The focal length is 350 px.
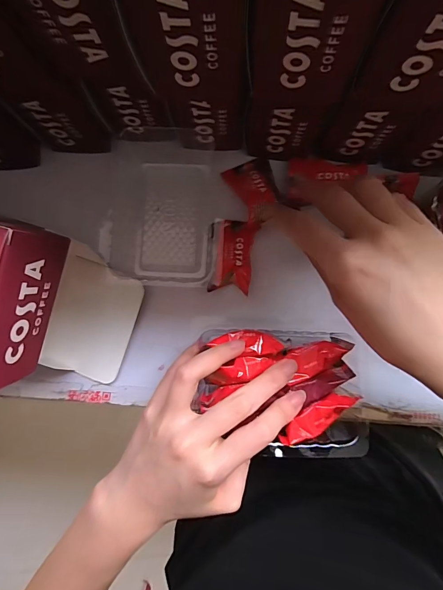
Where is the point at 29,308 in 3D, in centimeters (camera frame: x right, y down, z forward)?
(-11.3, 0.8, 20.4)

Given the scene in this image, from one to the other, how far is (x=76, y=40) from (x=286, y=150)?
0.162 m

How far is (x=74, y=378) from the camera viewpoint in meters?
0.290

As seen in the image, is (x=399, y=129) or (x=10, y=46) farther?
(x=399, y=129)

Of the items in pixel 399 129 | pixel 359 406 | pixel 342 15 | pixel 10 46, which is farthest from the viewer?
pixel 359 406

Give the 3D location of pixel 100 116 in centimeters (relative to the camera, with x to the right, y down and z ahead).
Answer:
(-9.2, -13.6, 26.0)

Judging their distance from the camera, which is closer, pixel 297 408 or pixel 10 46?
pixel 10 46

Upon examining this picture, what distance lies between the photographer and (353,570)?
0.862ft

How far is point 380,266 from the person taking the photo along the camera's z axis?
18.3 centimetres

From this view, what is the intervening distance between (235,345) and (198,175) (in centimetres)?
14.8

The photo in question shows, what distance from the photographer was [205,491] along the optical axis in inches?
8.81

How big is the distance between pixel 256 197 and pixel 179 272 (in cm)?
8.5

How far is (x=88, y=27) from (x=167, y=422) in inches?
8.95

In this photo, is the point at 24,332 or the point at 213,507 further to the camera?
the point at 213,507

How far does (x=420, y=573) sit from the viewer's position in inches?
11.01

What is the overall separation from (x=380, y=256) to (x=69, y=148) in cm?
25.5

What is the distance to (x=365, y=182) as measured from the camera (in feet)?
0.675

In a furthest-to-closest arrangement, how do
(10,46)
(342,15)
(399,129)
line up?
1. (399,129)
2. (10,46)
3. (342,15)

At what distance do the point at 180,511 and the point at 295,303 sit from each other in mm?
175

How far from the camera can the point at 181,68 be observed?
178 millimetres

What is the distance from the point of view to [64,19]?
166 mm

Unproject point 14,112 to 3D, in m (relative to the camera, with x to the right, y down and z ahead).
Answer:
(-0.147, -0.130, 0.241)

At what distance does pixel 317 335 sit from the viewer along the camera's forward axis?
290 millimetres
